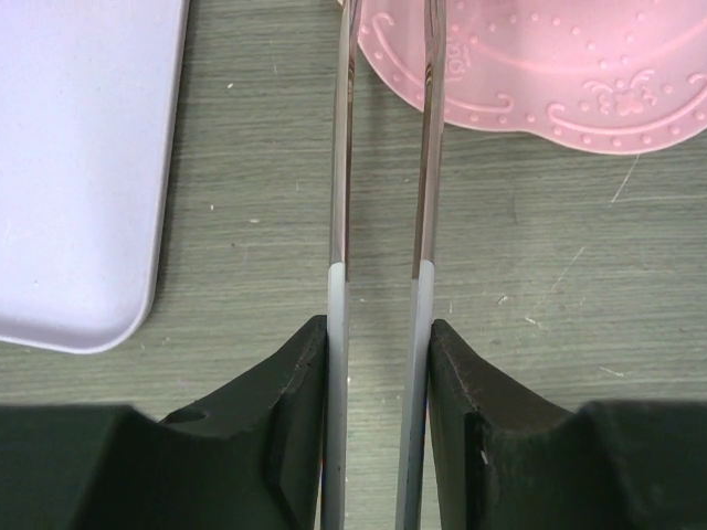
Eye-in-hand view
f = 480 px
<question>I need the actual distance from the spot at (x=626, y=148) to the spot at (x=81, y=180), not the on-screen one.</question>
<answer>9.8 inches.</answer>
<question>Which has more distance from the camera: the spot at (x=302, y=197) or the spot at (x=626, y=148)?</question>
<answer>The spot at (x=302, y=197).</answer>
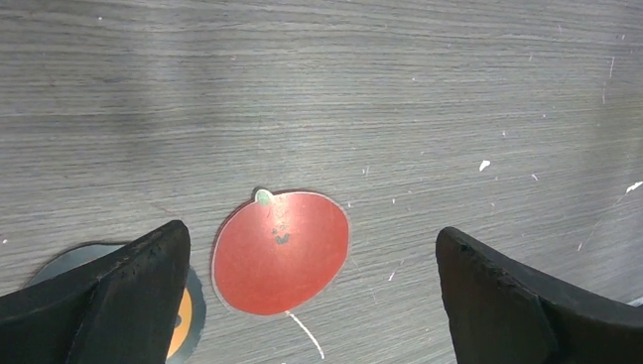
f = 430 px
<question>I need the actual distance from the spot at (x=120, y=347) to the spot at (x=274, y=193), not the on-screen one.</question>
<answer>5.7 inches.</answer>
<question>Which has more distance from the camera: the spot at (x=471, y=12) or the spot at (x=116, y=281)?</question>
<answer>The spot at (x=471, y=12).</answer>
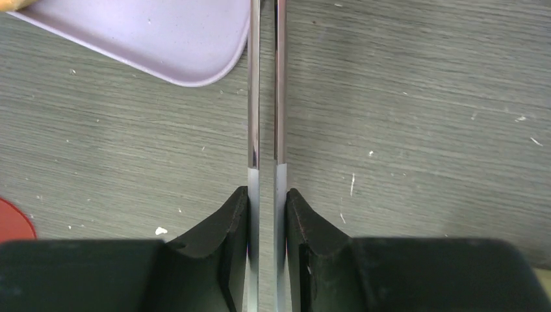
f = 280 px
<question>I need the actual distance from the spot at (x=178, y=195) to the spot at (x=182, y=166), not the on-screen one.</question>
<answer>1.0 inches.</answer>
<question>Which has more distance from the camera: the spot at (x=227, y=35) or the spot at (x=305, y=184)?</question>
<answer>The spot at (x=305, y=184).</answer>
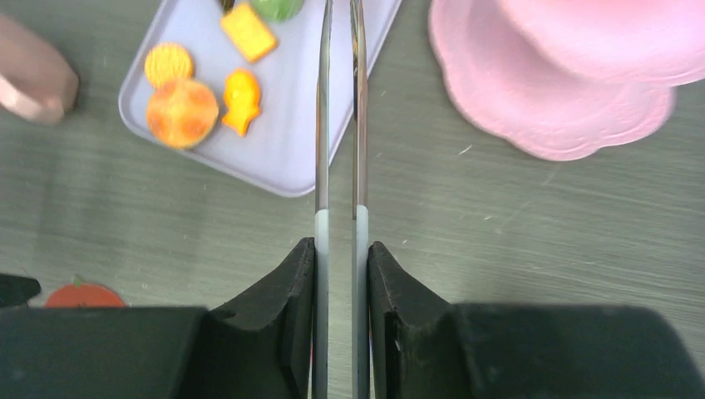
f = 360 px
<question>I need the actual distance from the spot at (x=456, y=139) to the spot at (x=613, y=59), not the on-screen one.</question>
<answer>5.6 inches.</answer>
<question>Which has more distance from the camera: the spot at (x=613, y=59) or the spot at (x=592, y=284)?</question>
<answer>The spot at (x=592, y=284).</answer>
